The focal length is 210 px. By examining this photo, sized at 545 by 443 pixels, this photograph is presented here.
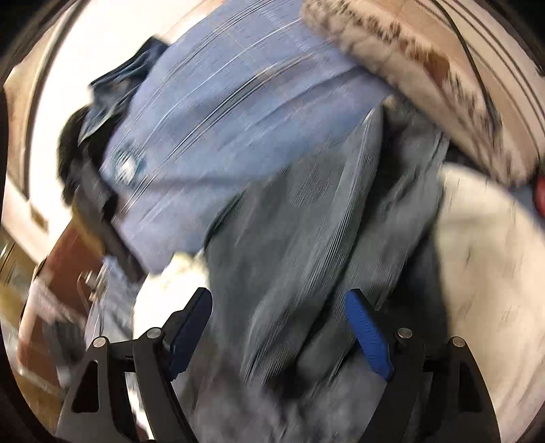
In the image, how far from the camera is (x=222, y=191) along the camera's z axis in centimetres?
39.6

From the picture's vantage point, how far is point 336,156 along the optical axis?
0.768 ft

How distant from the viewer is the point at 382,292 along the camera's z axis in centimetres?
14.8

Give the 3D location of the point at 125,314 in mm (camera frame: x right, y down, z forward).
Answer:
(-523, 281, 549)

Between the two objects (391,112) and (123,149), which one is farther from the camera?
(123,149)

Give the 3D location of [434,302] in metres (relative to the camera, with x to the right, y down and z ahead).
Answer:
(0.129, 0.056, 0.128)

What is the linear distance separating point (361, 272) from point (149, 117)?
491mm

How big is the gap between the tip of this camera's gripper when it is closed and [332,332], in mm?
62

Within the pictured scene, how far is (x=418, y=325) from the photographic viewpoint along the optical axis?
0.416ft

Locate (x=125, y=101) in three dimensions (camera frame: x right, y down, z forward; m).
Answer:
(-0.388, -0.338, 0.355)

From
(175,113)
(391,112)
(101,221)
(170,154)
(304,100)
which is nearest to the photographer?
(391,112)

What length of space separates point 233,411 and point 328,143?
1.249 ft

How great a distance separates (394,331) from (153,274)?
2.135 ft

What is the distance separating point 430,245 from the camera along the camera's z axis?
155mm

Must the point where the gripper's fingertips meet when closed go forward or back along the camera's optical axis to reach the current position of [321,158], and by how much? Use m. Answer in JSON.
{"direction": "forward", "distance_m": 0.113}

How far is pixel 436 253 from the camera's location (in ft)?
0.48

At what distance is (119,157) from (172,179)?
20.5cm

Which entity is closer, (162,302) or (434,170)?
(434,170)

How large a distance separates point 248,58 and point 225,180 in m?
0.23

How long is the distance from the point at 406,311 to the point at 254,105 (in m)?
0.35

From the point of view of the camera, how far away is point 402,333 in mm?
67

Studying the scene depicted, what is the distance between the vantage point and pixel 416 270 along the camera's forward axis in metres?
0.15

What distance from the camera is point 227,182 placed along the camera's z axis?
1.261ft

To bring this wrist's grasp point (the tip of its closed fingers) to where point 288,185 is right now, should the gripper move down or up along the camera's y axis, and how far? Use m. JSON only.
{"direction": "up", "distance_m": 0.093}

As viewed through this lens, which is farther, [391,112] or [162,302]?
[162,302]

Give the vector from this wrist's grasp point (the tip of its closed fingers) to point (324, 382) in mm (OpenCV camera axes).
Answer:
(37, 83, 4)

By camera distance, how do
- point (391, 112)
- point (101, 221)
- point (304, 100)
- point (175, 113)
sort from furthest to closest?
point (101, 221)
point (175, 113)
point (304, 100)
point (391, 112)
